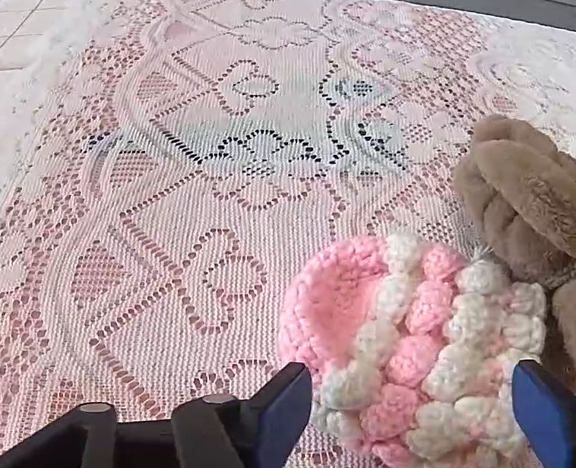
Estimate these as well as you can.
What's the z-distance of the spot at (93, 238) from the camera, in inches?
Around 9.9 inches.
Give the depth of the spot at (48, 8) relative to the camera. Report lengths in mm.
Depth: 414 millimeters.
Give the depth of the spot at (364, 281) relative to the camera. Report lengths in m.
It's roughly 0.208 meters from the lens.
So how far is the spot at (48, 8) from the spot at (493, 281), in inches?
16.2 inches or so.
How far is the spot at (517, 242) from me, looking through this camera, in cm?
About 18.7 centimeters from the camera.
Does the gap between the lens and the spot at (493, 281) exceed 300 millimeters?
No
